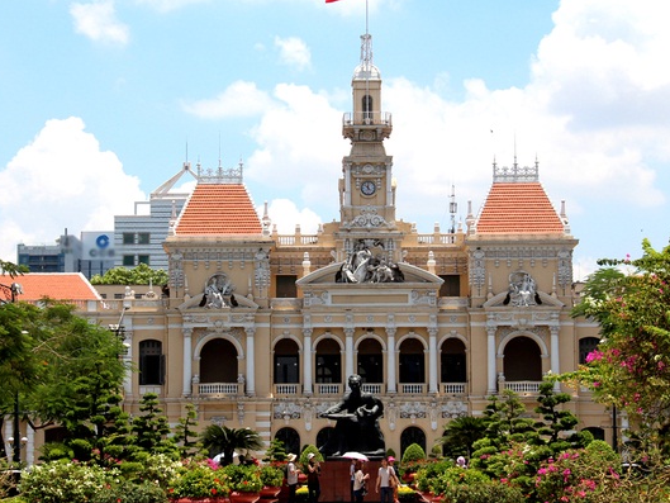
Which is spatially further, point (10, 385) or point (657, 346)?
point (10, 385)

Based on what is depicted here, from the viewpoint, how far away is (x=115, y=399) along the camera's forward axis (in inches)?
1778

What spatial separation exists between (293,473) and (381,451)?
3681 millimetres

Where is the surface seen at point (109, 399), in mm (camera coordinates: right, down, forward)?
(-6906, 4539, 44754)

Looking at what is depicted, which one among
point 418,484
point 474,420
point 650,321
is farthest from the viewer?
point 474,420

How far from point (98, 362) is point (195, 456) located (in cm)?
447

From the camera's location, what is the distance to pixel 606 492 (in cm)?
2921

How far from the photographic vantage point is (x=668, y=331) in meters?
37.5

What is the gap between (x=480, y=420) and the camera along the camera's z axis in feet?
209

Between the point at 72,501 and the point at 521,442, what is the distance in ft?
54.6

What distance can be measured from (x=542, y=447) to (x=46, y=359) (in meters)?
35.6

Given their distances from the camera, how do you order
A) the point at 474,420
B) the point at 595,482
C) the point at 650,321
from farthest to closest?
the point at 474,420 > the point at 650,321 > the point at 595,482

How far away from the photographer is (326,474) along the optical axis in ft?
192

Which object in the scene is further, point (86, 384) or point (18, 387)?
point (18, 387)

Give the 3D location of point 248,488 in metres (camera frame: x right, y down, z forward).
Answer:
(-2.61, 7.18, 44.27)

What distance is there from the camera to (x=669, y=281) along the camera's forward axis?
3890 cm

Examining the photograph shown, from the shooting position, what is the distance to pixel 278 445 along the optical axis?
6740 cm

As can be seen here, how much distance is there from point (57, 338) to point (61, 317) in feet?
24.0

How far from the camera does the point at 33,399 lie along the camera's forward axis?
68067 mm

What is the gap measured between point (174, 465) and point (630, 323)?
1313 centimetres

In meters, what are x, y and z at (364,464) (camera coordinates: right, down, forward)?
(1.14, 8.33, 57.17)

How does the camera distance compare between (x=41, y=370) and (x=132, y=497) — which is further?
(x=41, y=370)

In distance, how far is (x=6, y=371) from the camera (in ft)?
181
